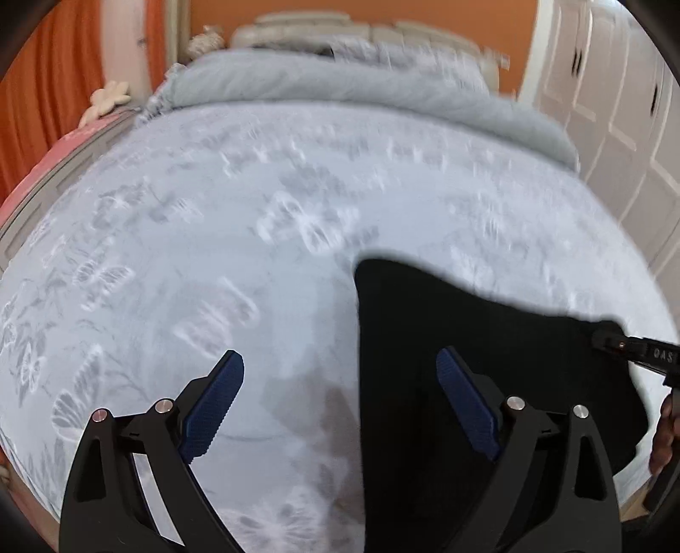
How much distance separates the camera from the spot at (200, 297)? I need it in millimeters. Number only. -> 221
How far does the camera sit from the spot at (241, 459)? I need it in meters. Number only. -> 0.139
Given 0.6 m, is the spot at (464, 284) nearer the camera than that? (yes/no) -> yes
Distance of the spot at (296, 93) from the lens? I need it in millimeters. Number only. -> 717
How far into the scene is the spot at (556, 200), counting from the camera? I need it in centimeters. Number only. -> 45.4
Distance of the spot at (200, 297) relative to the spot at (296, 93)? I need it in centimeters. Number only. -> 80.5
